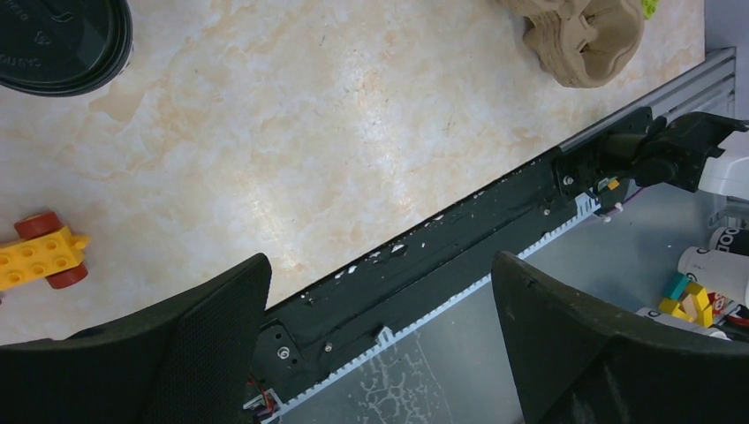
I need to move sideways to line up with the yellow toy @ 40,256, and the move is 0.273 m left.
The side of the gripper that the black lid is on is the left.
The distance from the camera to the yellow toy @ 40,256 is 0.302 m.
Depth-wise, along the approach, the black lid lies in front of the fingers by 0.126 m.
